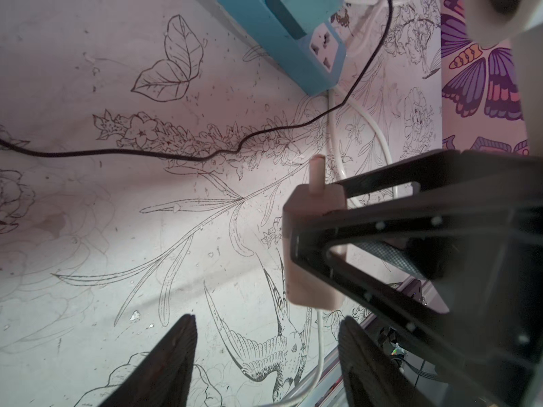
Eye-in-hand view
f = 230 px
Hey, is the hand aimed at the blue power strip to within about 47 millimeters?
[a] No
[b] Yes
[a] No

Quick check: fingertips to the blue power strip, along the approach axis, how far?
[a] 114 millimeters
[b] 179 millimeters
[b] 179 millimeters

